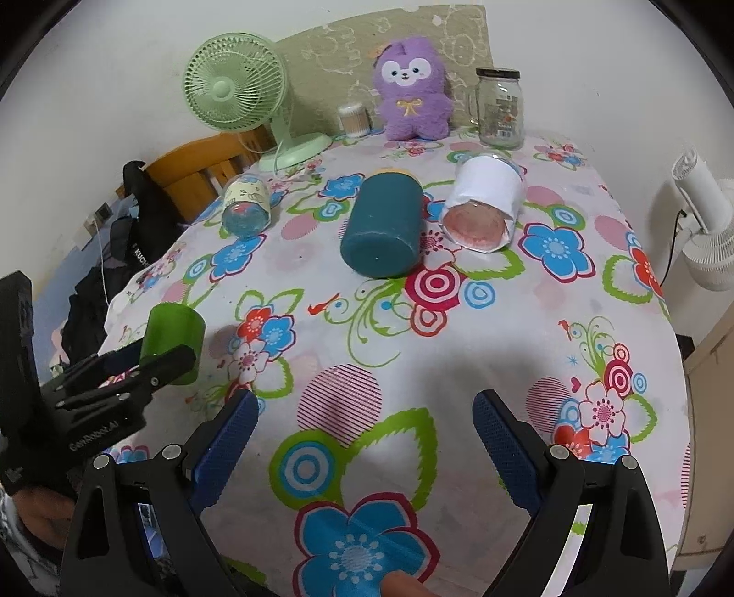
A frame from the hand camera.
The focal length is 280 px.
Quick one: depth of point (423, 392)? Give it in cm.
17.4 cm from the camera.
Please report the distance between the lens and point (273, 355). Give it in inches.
I'd estimate 8.7 in.
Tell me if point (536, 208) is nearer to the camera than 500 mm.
yes
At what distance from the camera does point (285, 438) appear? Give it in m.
That's 0.174 m.
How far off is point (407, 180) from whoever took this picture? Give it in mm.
Point (407, 180) sits about 243 mm away.
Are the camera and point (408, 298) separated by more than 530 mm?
no
